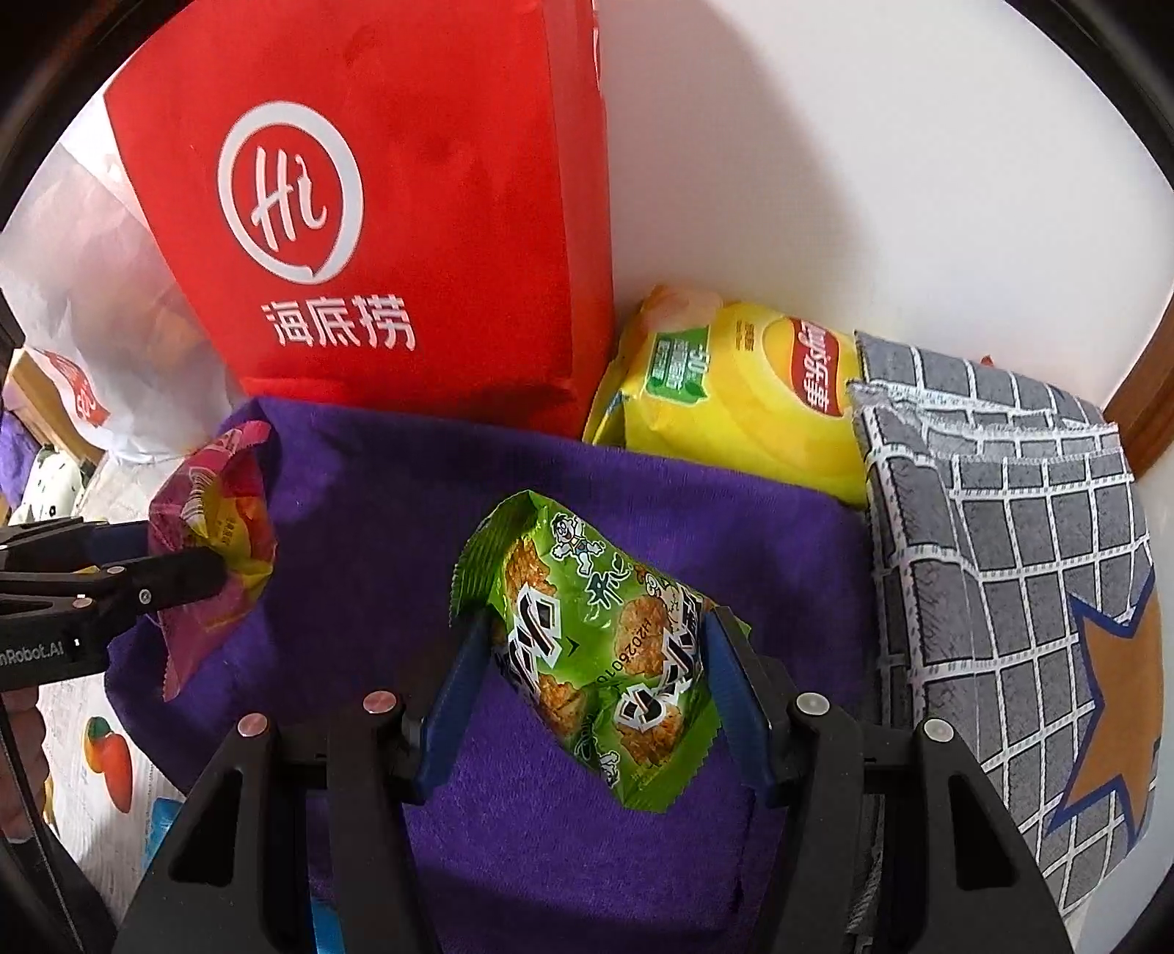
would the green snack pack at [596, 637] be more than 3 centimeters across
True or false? True
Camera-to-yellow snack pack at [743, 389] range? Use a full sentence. The camera is separated from the yellow snack pack at [743, 389] by 19.6 centimeters.
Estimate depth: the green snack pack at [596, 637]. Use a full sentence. The green snack pack at [596, 637] appears at a camera distance of 9.5 centimeters.
